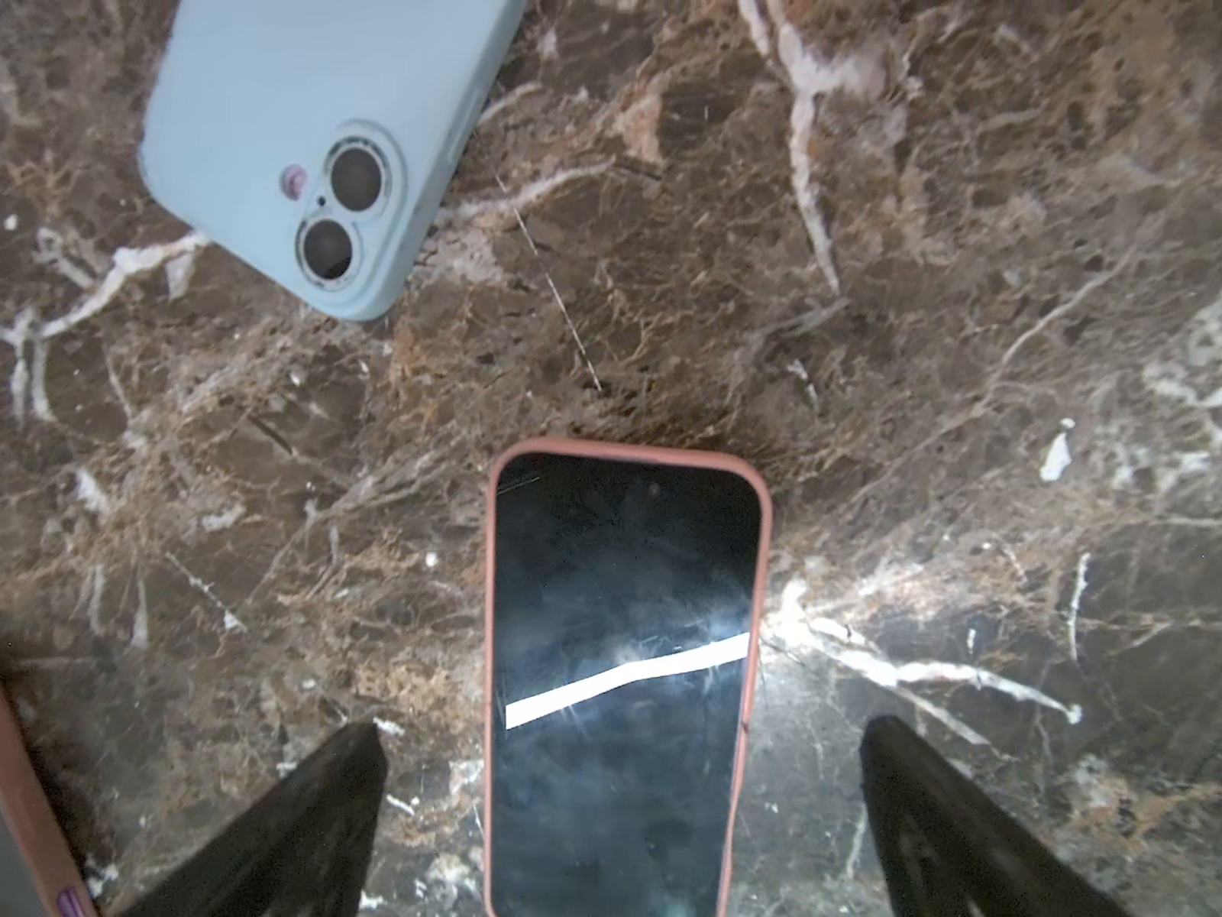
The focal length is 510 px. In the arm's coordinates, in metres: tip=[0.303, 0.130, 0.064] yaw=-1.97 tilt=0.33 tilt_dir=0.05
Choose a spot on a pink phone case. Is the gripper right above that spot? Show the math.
Pink phone case: at (564, 447)
Where the gripper would land: (641, 623)
Offset right in the picture ≈ -0.020 m
Offset up in the picture ≈ 0.045 m
Picture right, in the arm's axes = (cos(yaw), sin(yaw)) = (cos(-1.97), sin(-1.97)) = (-0.389, -0.921)
Picture up, in the arm's axes = (-sin(yaw), cos(yaw)) = (0.921, -0.389)
Move = offset right × picture right + offset up × picture up = -0.020 × (-0.389, -0.921) + 0.045 × (0.921, -0.389) = (0.049, 0.001) m
Target = tip + move = (0.303, 0.130) + (0.049, 0.001) = (0.352, 0.131) m
Distance to move = √(0.049² + 0.001²) = 0.049 m
Lined up (within 0.02 m)? 0.049 ≥ 0.02, so no
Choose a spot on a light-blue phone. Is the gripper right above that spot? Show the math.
Light-blue phone: at (315, 106)
Where the gripper would land: (641, 623)
Offset right in the picture ≈ -0.082 m
Offset up in the picture ≈ 0.123 m
Picture right, in the arm's axes = (cos(yaw), sin(yaw)) = (cos(-1.97), sin(-1.97)) = (-0.389, -0.921)
Picture up, in the arm's axes = (-sin(yaw), cos(yaw)) = (0.921, -0.389)
Move = offset right × picture right + offset up × picture up = -0.082 × (-0.389, -0.921) + 0.123 × (0.921, -0.389) = (0.145, 0.028) m
Target = tip + move = (0.303, 0.130) + (0.145, 0.028) = (0.448, 0.158) m
Distance to move = √(0.145² + 0.028²) = 0.148 m
Lined up (within 0.02 m)? 0.148 ≥ 0.02, so no
